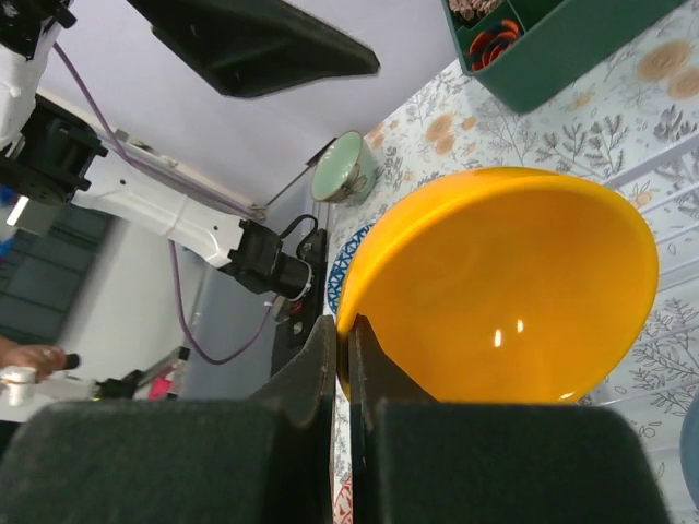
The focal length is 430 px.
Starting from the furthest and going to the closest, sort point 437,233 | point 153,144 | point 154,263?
point 154,263, point 153,144, point 437,233

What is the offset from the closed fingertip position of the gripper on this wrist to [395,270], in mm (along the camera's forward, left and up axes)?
(18, -19, 18)

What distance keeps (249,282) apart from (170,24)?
17.88 inches

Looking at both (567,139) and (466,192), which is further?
(567,139)

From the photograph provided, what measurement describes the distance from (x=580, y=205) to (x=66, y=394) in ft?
4.08

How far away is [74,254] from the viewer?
88.46 inches

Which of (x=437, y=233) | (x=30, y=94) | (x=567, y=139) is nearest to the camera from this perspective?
(x=437, y=233)

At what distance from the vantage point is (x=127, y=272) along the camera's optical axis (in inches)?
94.72

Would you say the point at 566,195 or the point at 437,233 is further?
the point at 437,233

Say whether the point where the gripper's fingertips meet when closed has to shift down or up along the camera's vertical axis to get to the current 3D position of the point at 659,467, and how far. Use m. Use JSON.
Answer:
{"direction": "down", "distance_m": 0.103}

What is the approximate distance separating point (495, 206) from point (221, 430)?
0.480 ft

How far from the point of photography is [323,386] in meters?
0.08

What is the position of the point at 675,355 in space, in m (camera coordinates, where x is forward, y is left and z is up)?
(0.274, -0.211, -0.057)

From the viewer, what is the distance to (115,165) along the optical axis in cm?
49.3

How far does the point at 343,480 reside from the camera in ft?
0.28

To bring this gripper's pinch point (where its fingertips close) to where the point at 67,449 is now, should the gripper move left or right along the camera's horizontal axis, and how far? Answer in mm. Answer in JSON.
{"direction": "left", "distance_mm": 20}

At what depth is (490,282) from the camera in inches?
7.13

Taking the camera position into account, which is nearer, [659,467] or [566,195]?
[566,195]

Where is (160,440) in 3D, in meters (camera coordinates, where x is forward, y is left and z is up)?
(0.032, 0.014, -0.013)

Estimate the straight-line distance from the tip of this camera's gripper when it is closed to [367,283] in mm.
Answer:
31

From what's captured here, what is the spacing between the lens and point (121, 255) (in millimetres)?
2423

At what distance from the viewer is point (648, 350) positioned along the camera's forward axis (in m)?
0.29

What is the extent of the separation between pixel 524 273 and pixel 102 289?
2544mm

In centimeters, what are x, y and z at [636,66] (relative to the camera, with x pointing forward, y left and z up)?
(38.6, -26.0, 18.3)

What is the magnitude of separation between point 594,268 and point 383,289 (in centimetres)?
7.8

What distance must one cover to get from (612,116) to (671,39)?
7.6 cm

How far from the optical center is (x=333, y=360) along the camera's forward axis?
0.330ft
